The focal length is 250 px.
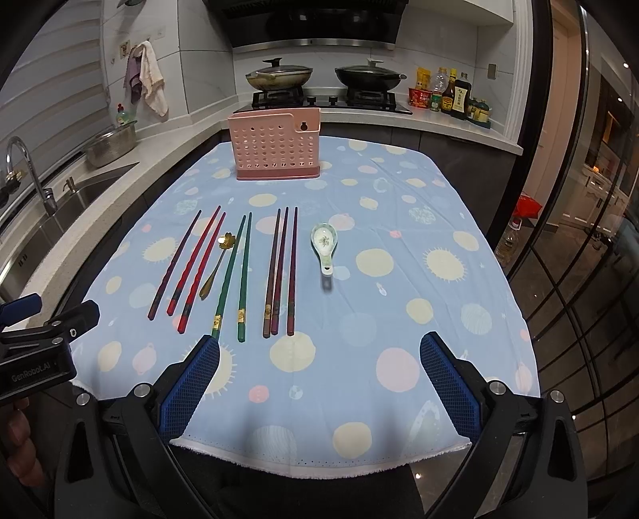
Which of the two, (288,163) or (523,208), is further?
(523,208)

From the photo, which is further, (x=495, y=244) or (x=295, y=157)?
(x=495, y=244)

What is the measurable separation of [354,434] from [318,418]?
3.5 centimetres

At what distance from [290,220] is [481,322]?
31.7 cm

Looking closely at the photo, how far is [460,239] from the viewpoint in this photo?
36.5cm

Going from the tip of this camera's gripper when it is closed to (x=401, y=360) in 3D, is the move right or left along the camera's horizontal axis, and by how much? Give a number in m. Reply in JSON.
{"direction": "right", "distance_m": 0.080}

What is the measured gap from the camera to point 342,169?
0.533 metres

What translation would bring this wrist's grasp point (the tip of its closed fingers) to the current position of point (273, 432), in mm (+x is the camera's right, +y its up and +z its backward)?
(-42, -106, -50)

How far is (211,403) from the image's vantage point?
0.193m

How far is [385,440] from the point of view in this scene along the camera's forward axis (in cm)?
17.2

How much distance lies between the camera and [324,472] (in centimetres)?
15.3

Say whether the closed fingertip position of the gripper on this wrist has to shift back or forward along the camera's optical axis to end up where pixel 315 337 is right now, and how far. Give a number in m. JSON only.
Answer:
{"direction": "forward", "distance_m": 0.120}

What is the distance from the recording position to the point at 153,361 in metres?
0.217

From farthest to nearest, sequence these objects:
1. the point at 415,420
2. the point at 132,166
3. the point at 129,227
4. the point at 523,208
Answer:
the point at 523,208 > the point at 132,166 > the point at 129,227 > the point at 415,420

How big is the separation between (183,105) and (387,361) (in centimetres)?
110.4

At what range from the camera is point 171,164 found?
55.7 centimetres

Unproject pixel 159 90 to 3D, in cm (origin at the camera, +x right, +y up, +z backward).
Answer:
(-66.0, 72.8, -64.7)

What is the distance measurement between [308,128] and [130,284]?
452 mm

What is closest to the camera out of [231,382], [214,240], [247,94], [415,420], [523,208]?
[415,420]

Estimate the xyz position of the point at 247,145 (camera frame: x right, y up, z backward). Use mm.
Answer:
(-149, 250, -445)

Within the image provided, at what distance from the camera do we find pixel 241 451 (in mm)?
163

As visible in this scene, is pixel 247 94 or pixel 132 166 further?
pixel 247 94

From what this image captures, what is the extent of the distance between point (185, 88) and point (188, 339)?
3.283ft

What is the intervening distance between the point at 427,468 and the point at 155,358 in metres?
0.298

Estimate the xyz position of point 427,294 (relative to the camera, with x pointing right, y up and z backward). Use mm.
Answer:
(132, -33, -288)

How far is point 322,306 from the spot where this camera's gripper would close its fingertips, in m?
0.148

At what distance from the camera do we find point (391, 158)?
0.587m
